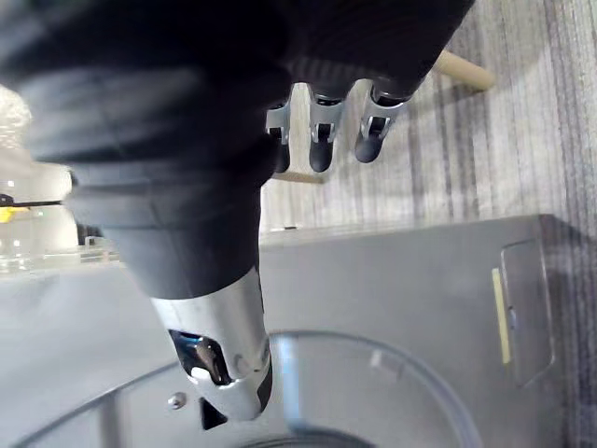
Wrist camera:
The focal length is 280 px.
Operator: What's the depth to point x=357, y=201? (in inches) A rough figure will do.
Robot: Around 25 in.
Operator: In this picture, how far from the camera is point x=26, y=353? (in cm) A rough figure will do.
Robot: Close to 11 cm.
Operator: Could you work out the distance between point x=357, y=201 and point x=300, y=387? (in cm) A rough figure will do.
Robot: Close to 51 cm.
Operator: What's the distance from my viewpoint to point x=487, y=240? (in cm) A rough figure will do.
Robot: Close to 28 cm.
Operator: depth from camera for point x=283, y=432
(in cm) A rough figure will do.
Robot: Maybe 16 cm.
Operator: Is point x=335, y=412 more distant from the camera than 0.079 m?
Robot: Yes.
